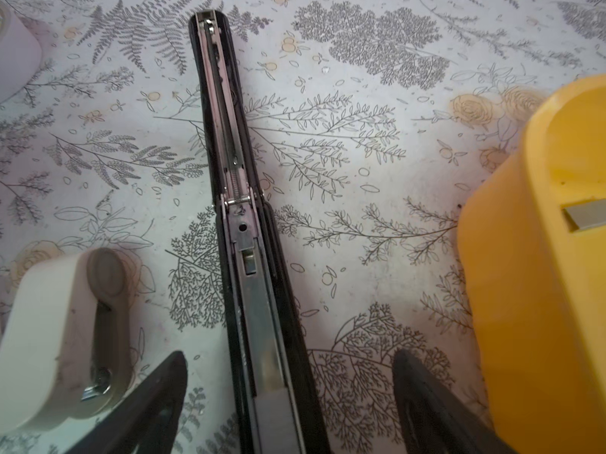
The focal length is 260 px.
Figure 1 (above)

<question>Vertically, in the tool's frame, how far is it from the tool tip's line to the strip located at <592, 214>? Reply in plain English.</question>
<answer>About 2.8 cm up.</answer>
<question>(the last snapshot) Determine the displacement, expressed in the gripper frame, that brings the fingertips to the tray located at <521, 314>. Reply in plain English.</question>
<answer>The tray located at <521, 314> is 8.4 cm to the right, 1.8 cm up and 0.5 cm forward.</answer>
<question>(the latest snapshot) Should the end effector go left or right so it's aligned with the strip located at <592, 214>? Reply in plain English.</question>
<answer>For the strip located at <592, 214>, it's right.</answer>
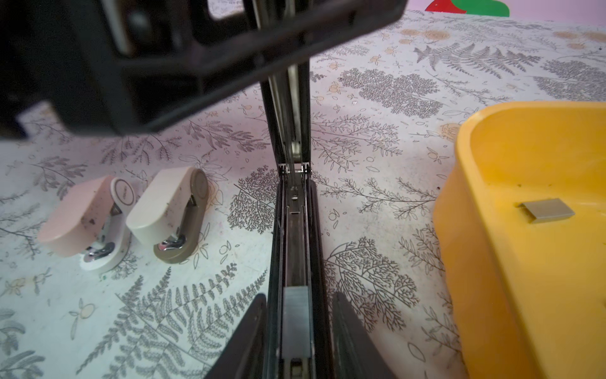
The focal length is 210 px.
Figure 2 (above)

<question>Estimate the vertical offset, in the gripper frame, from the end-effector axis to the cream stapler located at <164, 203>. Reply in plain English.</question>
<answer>Around 1.8 cm up, I think.</answer>
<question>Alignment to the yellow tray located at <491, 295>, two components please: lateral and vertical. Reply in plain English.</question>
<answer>Adjust 7.9 cm to the right and 1.1 cm up.</answer>
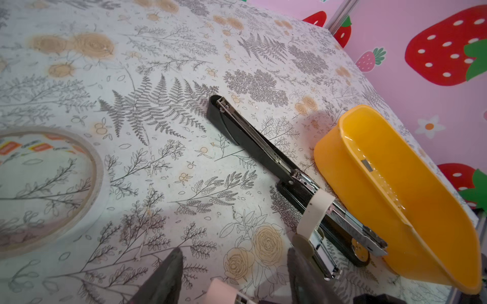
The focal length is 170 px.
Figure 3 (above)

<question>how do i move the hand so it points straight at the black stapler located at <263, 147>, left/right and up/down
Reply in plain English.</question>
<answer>Move the gripper 3.7 cm to the right and 0.2 cm up.</answer>
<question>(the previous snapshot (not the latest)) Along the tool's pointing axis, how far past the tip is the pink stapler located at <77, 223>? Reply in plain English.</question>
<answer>The pink stapler located at <77, 223>: 4.3 cm.</answer>
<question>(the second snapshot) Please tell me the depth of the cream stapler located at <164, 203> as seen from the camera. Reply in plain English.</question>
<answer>13.1 cm from the camera.</answer>
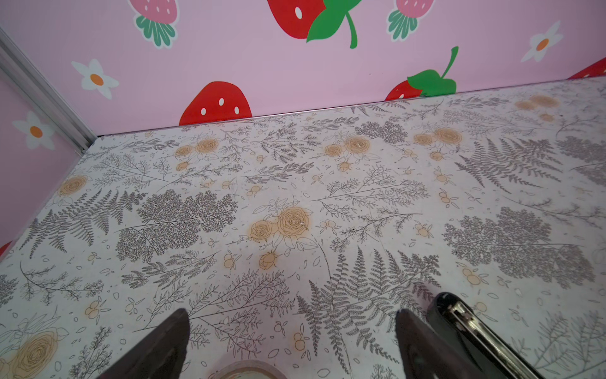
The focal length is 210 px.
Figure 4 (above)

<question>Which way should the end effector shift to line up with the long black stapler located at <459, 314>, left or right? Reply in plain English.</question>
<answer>My answer: right.</answer>
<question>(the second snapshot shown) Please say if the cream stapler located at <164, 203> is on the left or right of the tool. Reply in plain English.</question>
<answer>For the cream stapler located at <164, 203>, it's left.</answer>
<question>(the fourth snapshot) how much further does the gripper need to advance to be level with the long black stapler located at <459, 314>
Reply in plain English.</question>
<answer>5.1 cm from the fingertips.</answer>
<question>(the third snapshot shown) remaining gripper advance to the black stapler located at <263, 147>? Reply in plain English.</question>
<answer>The black stapler located at <263, 147> is 13.9 cm ahead.</answer>
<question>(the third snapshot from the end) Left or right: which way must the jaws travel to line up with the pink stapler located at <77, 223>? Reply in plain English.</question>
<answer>Left for the pink stapler located at <77, 223>.</answer>
